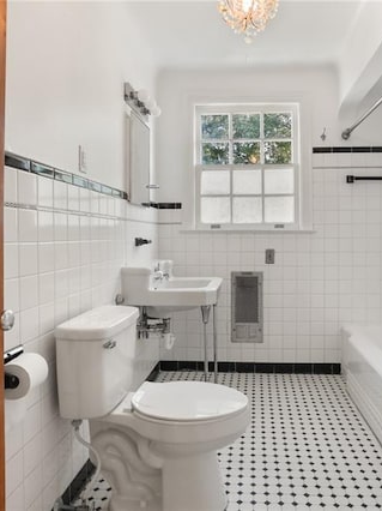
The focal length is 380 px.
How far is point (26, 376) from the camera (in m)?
1.08
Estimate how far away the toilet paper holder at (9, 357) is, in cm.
109.0
